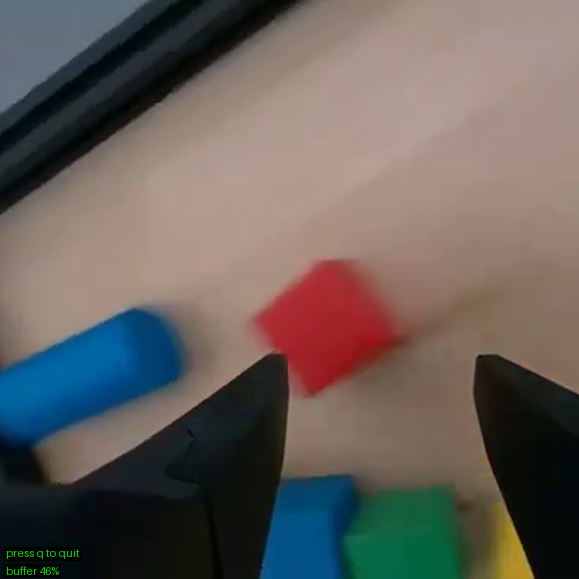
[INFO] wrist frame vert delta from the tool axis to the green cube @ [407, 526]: 5.5 centimetres down
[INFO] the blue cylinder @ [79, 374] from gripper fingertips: 11.0 centimetres
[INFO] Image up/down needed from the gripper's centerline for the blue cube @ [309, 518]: down
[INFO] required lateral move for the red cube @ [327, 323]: left
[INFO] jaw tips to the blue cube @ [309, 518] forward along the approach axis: 2.1 centimetres
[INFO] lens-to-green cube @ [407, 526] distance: 14.5 centimetres
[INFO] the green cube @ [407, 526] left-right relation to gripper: right
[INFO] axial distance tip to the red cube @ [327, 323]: 3.9 centimetres
